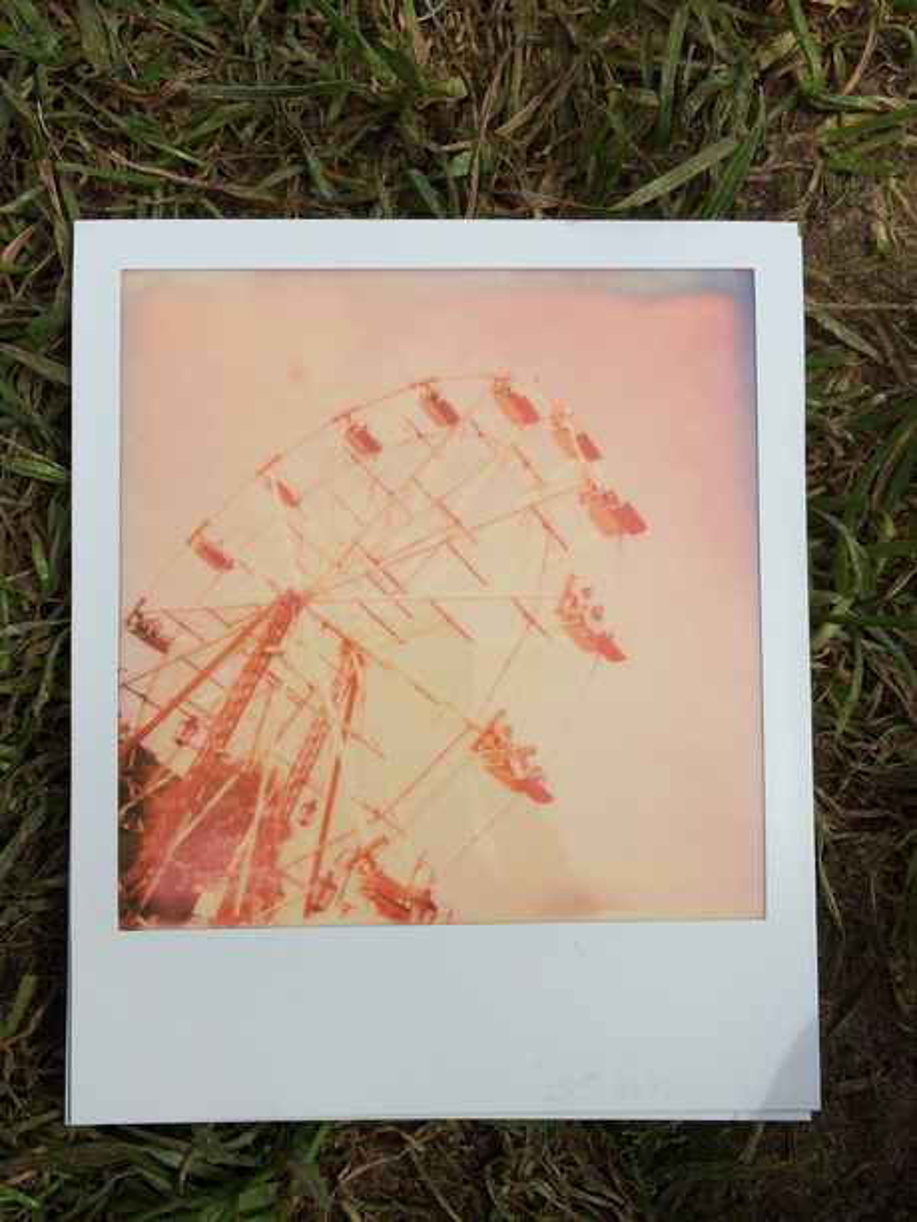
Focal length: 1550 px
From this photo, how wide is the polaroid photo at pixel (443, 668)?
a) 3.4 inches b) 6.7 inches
a)
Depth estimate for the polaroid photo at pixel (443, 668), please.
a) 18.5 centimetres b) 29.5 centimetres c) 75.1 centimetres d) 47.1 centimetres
a)
